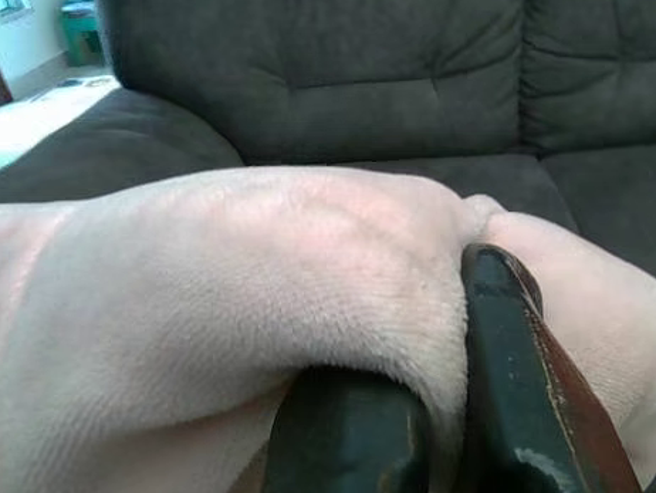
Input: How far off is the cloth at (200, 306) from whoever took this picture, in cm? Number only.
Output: 6.5
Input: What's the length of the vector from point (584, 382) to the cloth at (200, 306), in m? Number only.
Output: 0.044
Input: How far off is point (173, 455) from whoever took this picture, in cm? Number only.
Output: 7.5
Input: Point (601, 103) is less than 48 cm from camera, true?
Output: no
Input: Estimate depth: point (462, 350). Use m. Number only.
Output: 0.063
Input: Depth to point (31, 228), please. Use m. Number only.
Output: 0.107
